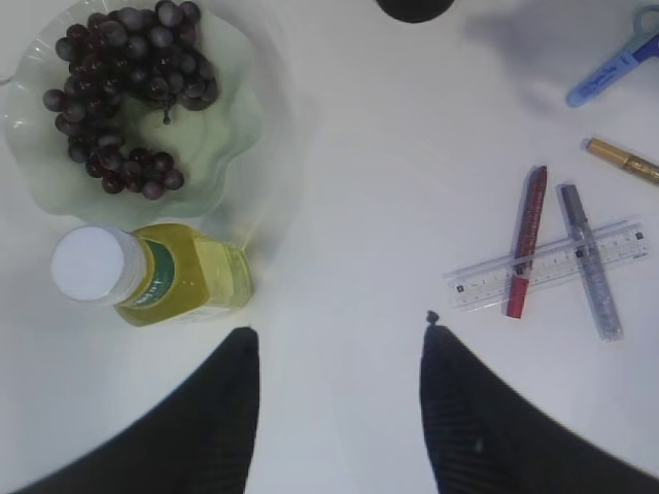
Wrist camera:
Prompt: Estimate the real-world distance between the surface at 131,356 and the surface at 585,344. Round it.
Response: 39 cm

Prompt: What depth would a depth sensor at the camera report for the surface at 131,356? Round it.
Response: 45 cm

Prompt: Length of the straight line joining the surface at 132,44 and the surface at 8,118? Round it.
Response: 14 cm

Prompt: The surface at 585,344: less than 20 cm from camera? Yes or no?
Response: No

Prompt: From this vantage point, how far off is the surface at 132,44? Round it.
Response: 39 cm

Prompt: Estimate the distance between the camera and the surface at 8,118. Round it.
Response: 44 cm

